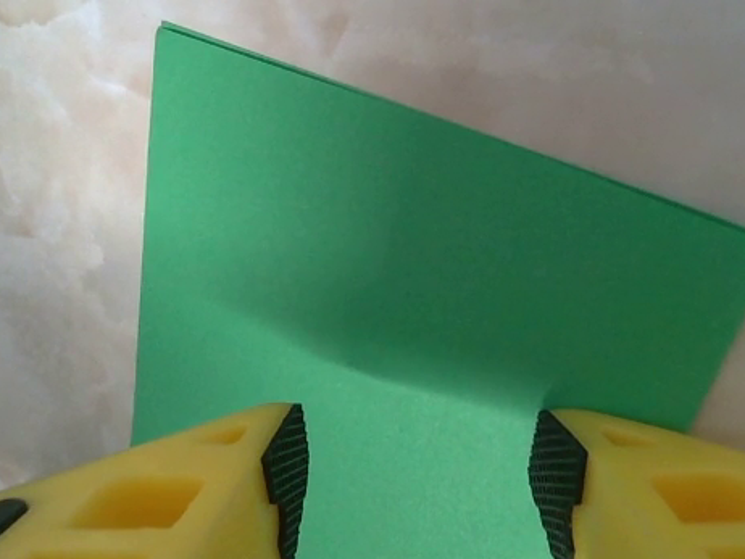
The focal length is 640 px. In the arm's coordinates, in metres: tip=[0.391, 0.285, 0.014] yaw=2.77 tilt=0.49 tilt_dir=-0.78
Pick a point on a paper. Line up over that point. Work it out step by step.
Paper: pixel (439, 250)
Spot straight below the gripper: (445, 411)
Offset right in the picture ≈ -0.001 m
Offset up in the picture ≈ 0.027 m
Picture right, in the arm's axes = (cos(yaw), sin(yaw)) = (cos(2.77), sin(2.77)) = (-0.932, 0.363)
Picture up, in the arm's axes = (-sin(yaw), cos(yaw)) = (-0.363, -0.932)
Move = offset right × picture right + offset up × picture up = -0.001 × (-0.932, 0.363) + 0.027 × (-0.363, -0.932) = (-0.009, -0.026) m
Target = tip + move = (0.391, 0.285) + (-0.009, -0.026) = (0.382, 0.259) m
Distance to move = √((-0.009)² + (-0.026)²) = 0.028 m
Lined up before moving (within 0.02 m)? 0.028 ≥ 0.02, so no
